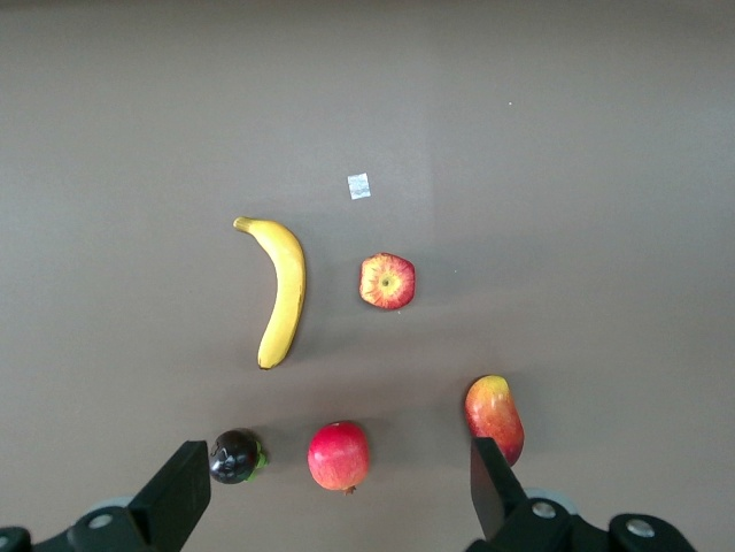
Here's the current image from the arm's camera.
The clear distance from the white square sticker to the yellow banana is 8.6 centimetres.
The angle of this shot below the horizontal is 86 degrees.
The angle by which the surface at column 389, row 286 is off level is 3 degrees.
